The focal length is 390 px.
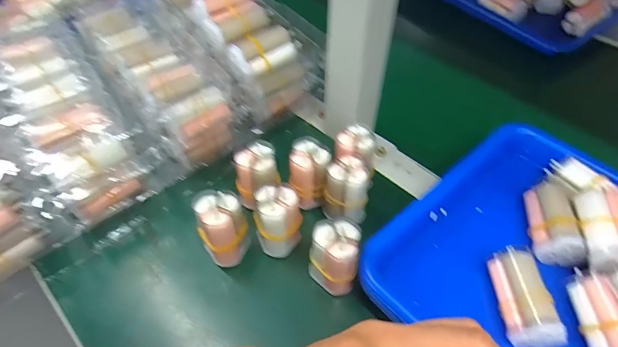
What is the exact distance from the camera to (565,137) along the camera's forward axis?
2.212 feet

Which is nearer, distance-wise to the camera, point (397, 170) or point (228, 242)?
point (228, 242)

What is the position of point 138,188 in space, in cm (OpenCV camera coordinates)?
(-16.2, 1.4, 37.3)

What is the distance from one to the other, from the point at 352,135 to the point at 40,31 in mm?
410

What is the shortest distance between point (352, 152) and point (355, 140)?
0.035ft

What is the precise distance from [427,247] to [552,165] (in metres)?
0.145

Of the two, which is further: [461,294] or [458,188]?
[458,188]

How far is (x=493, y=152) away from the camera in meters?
0.369

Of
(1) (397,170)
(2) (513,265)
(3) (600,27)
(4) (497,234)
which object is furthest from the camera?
(3) (600,27)

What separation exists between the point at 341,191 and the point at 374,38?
0.132 m

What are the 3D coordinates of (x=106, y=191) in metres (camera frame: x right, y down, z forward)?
(-0.185, 0.016, 0.359)

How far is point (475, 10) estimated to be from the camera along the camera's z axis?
60.8 cm

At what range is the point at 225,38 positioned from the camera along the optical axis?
1.260ft

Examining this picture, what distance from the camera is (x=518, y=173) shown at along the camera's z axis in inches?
14.73

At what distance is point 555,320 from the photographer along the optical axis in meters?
0.261

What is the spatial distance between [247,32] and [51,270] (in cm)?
28.0

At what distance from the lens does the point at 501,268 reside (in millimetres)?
298

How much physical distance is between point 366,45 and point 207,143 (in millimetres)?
185

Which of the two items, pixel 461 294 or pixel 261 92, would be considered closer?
pixel 461 294

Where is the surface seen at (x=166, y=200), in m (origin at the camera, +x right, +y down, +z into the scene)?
(-0.137, 0.026, 0.378)

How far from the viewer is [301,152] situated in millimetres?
346

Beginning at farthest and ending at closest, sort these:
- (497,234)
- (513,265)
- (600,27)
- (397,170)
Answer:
(600,27) → (397,170) → (497,234) → (513,265)

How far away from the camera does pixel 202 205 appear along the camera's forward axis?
304mm
